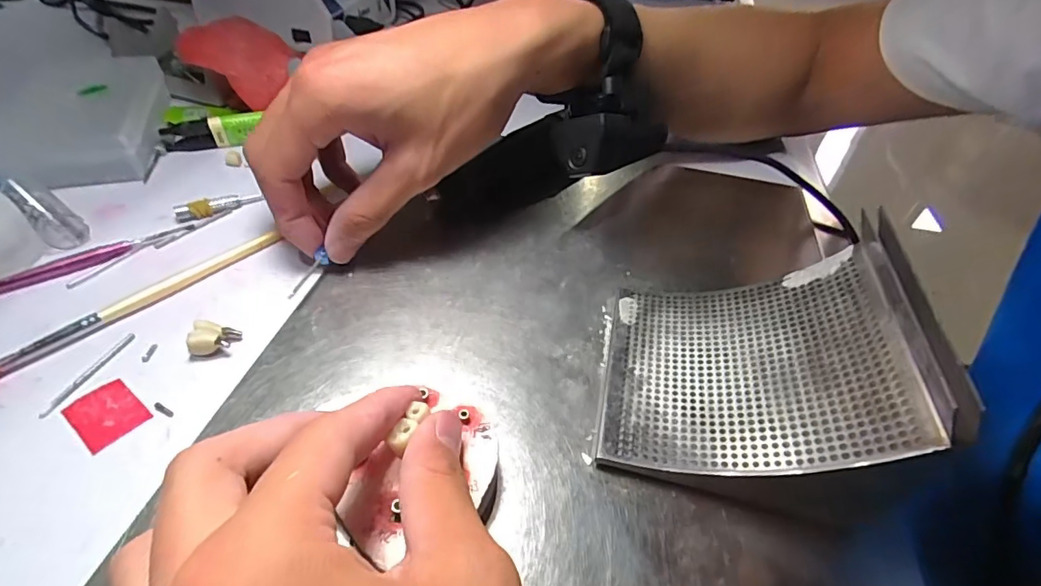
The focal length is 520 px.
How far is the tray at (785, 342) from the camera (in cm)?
20.7
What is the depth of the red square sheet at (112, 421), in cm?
19.9
